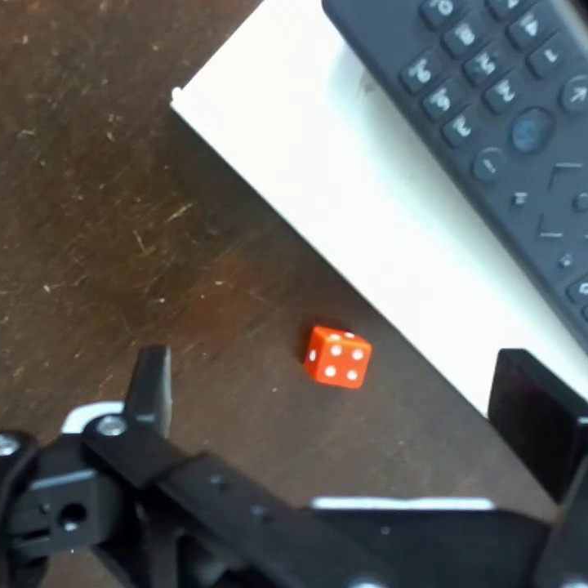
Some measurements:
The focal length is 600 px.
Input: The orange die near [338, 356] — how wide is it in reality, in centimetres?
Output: 2 centimetres
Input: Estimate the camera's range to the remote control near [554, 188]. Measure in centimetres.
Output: 17 centimetres
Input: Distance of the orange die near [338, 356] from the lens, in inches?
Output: 7 inches
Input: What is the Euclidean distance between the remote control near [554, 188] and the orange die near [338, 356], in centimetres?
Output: 8 centimetres
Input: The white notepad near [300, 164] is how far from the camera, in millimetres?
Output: 186 millimetres
